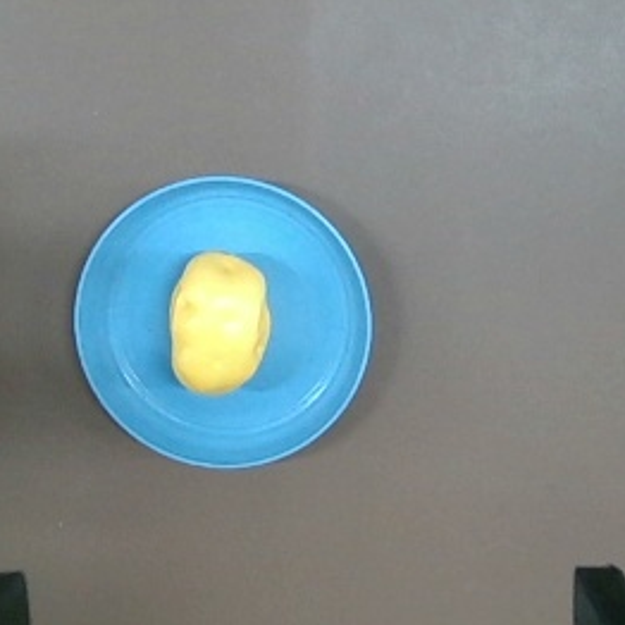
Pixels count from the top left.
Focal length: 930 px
- Ignore everything else; how wide is the plate @ (x=306, y=378)?
- Maybe 19.9 centimetres.
- How much distance separates the camera from the plate @ (x=306, y=378)?
- Approximately 63.5 centimetres.
